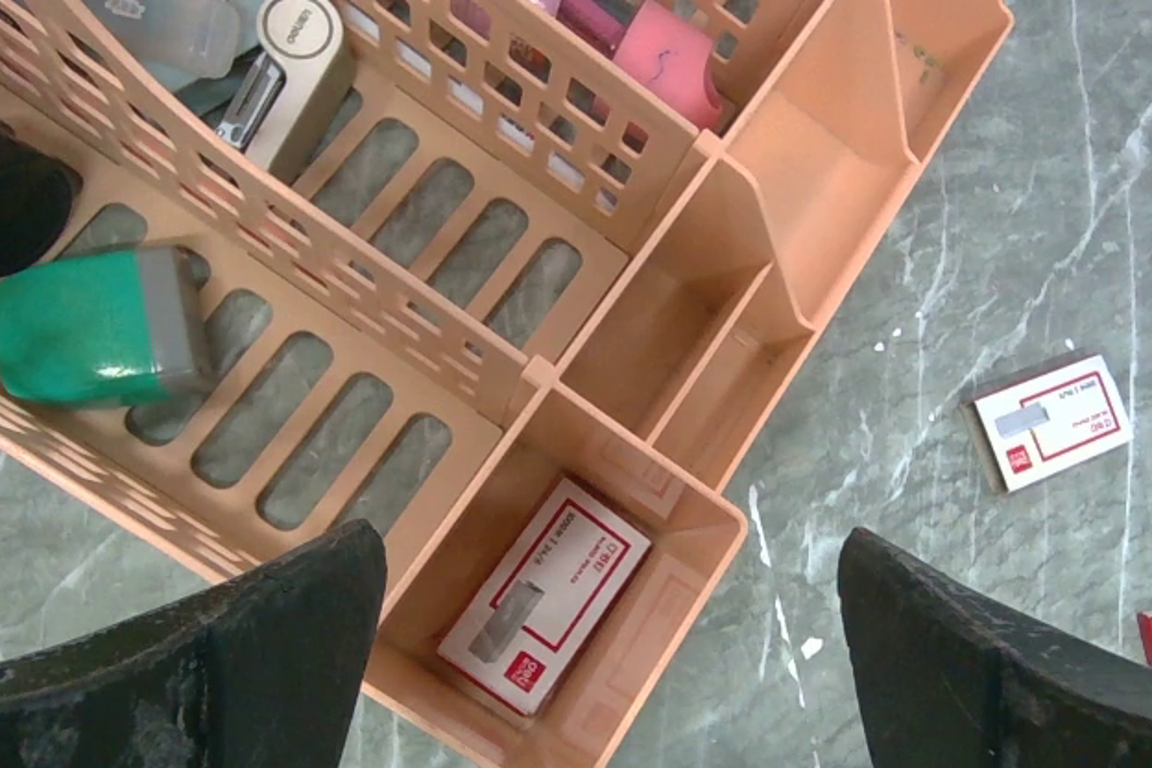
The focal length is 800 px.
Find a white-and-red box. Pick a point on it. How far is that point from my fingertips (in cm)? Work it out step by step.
Where the fingertips would meet: at (607, 541), depth: about 14.9 cm
White-and-red box: at (541, 600), depth: about 25.7 cm
Ahead = object depth - fingertip depth = 25.7 - 14.9 = 10.8 cm
Right of the fingertips: about -2.6 cm
Down from the fingertips: about 3.2 cm
Straight-line distance = sqrt(ahead^2 + right^2 + down^2) = sqrt(10.8^2 + (-2.6)^2 + 3.2^2) = 11.6 cm
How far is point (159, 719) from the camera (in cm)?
8.0
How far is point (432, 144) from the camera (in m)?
0.28
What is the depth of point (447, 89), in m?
0.27
